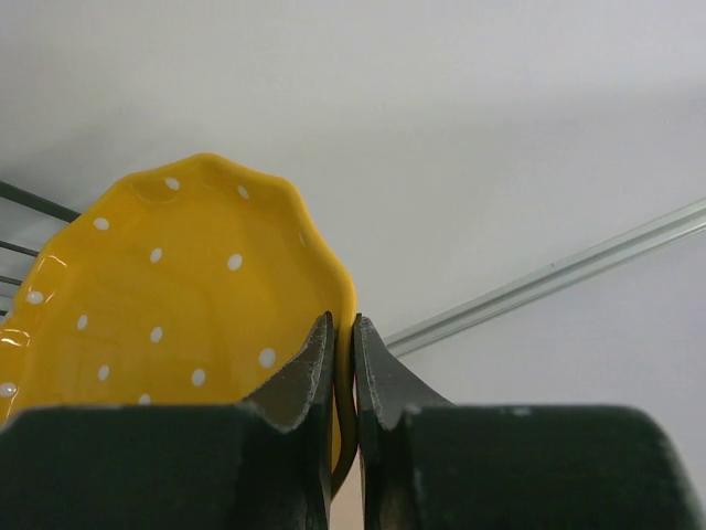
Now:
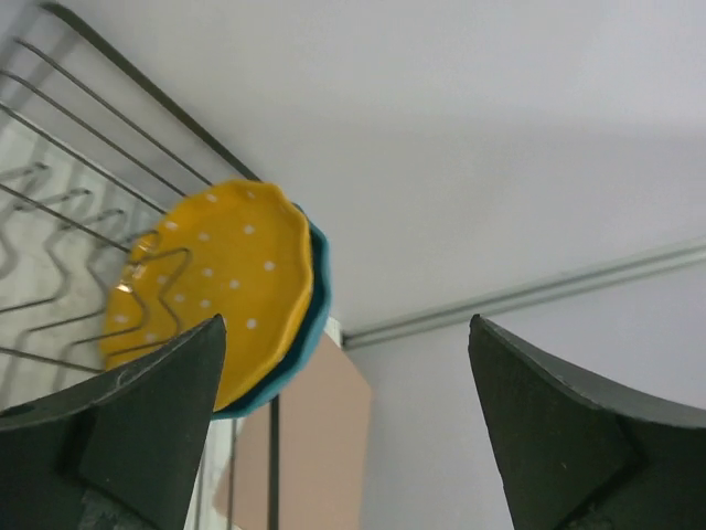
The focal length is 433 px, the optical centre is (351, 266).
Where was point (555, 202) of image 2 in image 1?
[542, 196]
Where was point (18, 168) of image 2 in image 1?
out of view
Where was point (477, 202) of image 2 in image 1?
[449, 213]
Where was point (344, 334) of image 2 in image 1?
hidden
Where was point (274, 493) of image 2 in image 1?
out of view
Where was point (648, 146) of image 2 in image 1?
[654, 112]
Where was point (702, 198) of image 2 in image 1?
[705, 160]
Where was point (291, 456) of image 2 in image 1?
out of view
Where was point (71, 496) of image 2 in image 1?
on the gripper
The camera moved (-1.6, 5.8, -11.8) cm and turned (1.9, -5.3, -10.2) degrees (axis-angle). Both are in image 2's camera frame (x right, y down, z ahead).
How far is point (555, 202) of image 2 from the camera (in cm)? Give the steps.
Match in image 1: (542, 196)
Lens distortion: small
Corrected for the turn = (542, 196) rotated by (-1.9, 5.3, 10.2) degrees = (600, 248)
Parallax in y = 248 - 202 = 46 px
Pixels from centre = 248 - 266 = -18 px
Depth = (focal length * move down - pixels from centre * move ahead) / parallax = (433 * 5.8 - (-18) * (-11.8)) / 46 = (2511.4 - 212.4) / 46 = 2299 / 46 = 50.0 cm
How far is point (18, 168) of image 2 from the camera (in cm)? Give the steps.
Match in image 1: out of view, so can't triangulate
Depth ≈ 32.8 cm
